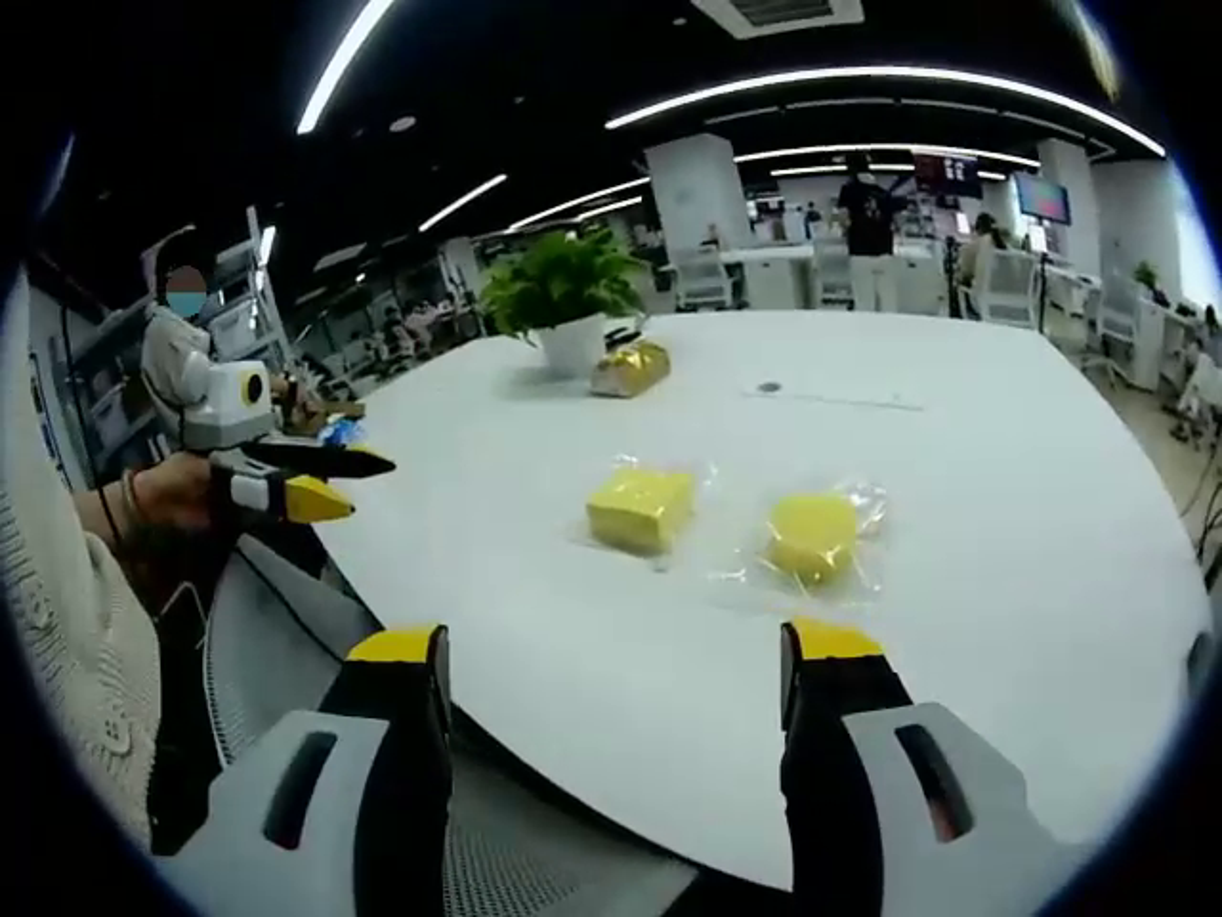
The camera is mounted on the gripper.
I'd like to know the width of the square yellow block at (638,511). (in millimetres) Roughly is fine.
97

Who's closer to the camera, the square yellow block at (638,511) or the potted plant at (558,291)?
square yellow block

